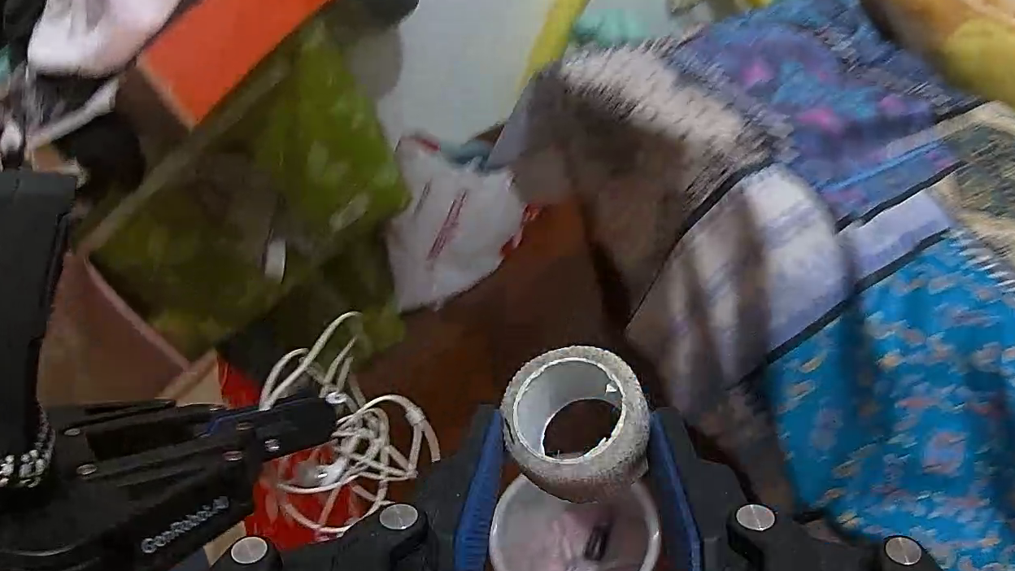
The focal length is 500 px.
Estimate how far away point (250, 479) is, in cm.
11.8
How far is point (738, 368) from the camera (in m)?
0.359
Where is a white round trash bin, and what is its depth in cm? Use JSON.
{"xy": [568, 560], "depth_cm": 63.8}
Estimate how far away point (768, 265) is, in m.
0.317
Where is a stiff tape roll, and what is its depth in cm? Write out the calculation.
Position in the image: (554, 380)
Edge pixels: (548, 352), (604, 496)
Apparent size = √((604 - 548)² + (496 - 352)²) = 155 px
True size ≈ 3.9 cm
Distance from the camera = focal length × true size / apparent size = 500 × 3.9 / 155 = 12.6 cm
